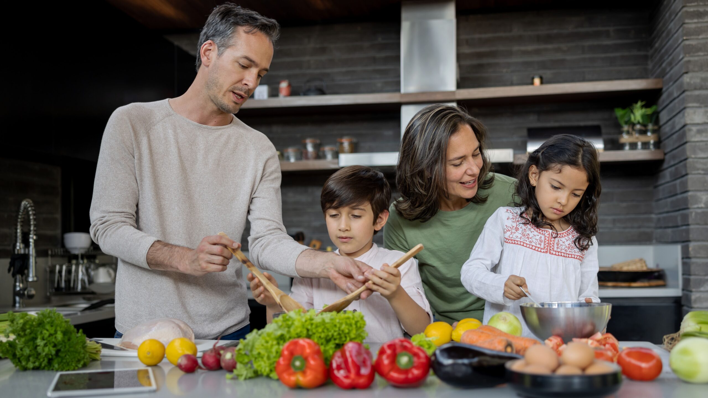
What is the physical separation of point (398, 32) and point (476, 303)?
2842 millimetres

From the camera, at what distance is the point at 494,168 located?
113 inches

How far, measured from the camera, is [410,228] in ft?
6.19

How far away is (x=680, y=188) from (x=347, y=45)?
2456 millimetres

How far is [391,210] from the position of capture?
1.95m

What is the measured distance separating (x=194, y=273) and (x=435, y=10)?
2.93 m

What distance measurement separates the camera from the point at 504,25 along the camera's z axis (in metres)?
4.03

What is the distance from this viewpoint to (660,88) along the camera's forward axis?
3467 mm

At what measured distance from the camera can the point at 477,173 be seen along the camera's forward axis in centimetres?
173

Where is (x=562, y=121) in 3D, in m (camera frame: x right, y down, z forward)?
(1.46, -0.54, 3.92)

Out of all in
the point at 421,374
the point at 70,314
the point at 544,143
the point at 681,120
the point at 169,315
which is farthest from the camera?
the point at 681,120

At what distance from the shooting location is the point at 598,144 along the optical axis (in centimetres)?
351

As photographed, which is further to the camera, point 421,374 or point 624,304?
point 624,304

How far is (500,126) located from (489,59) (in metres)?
0.50

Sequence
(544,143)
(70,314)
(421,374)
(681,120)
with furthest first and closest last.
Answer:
(681,120) → (70,314) → (544,143) → (421,374)

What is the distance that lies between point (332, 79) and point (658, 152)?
2278 millimetres

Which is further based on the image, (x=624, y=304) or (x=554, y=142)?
(x=624, y=304)

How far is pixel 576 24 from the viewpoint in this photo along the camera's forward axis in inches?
156

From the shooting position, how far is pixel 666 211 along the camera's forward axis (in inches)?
138

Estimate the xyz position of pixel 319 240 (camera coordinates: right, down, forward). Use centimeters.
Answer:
(-26, 31, 421)

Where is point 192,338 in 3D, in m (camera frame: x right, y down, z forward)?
(-0.37, 0.32, 1.27)

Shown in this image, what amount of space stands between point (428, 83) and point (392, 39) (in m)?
0.71

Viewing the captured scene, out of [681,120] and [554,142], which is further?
[681,120]
